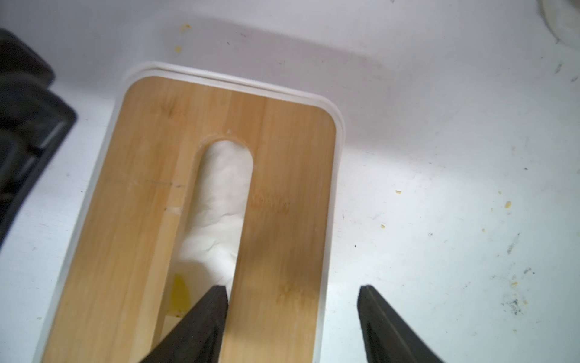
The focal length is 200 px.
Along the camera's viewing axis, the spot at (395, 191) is 19 cm out.
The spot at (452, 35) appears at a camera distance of 17 cm.
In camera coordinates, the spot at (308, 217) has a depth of 10 cm.
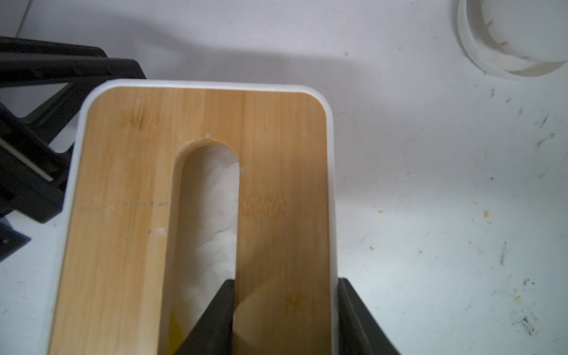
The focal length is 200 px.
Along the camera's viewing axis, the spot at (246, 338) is 8 cm out.
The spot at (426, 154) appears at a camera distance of 19 cm.
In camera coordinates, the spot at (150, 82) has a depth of 10 cm.
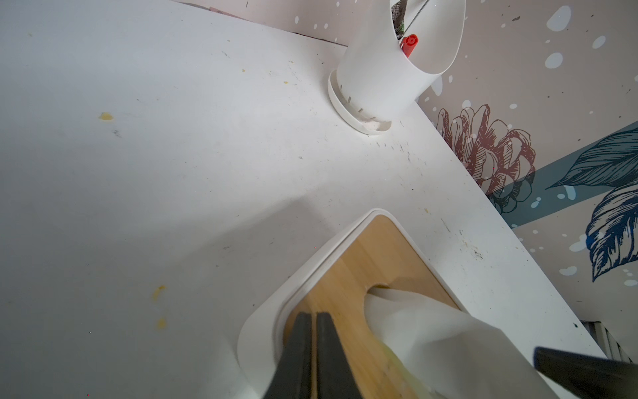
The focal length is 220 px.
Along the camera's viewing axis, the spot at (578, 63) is 39 cm out.
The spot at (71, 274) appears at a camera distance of 11 cm.
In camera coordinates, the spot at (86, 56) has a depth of 17 cm.
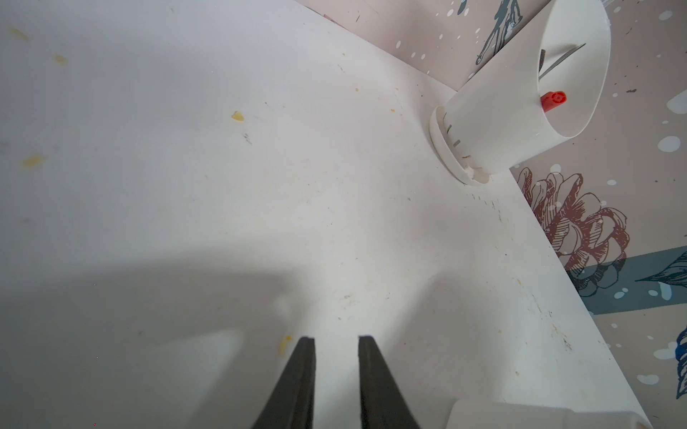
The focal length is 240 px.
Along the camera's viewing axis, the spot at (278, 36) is 21 cm out.
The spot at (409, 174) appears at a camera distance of 25 cm.
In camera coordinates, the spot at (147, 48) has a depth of 13 cm.
